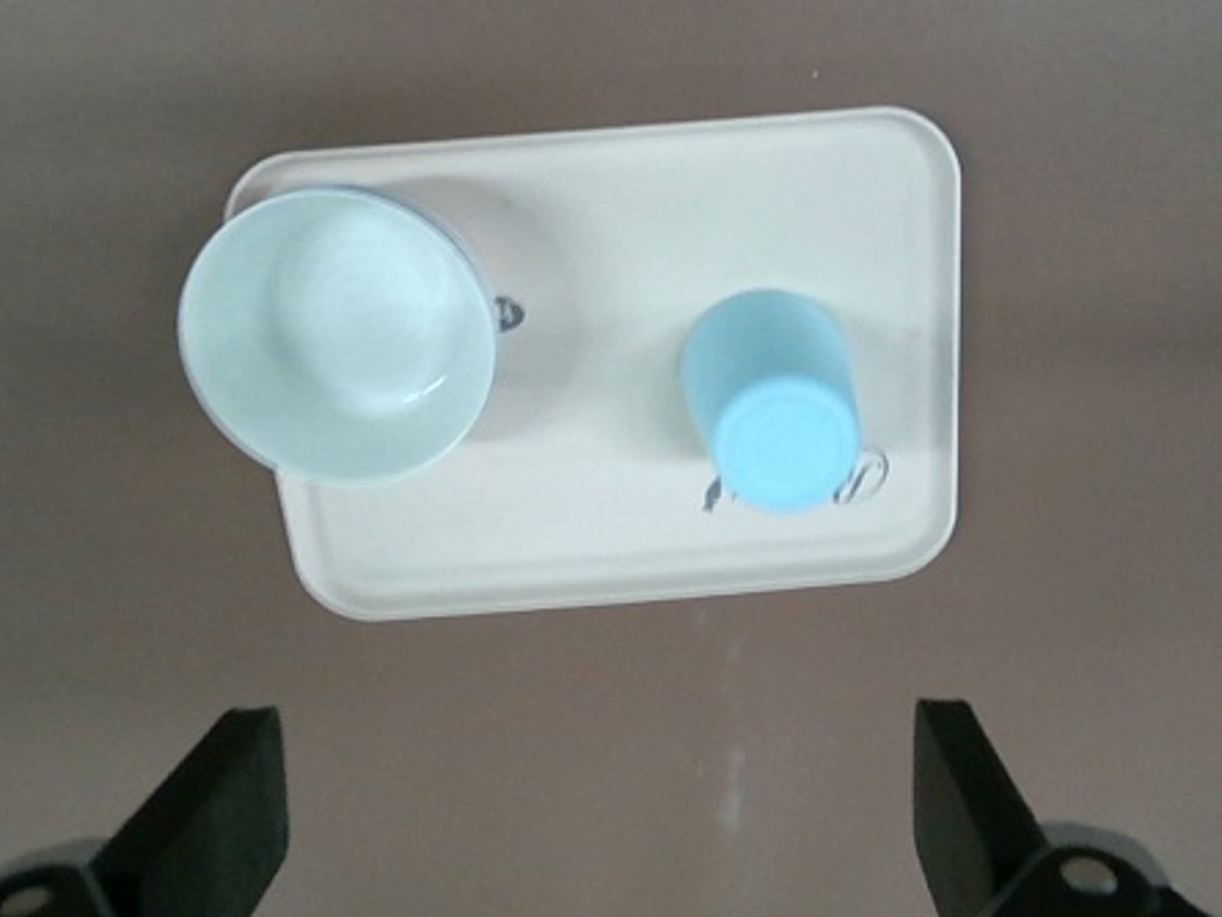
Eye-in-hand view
- How much is the width of the light blue cup seen at (763, 356) (mm)?
= 61
- What's the actual width across the white bowl (mm)?
= 119
- From this vantage point, how far off is the white bowl (mm)?
= 447
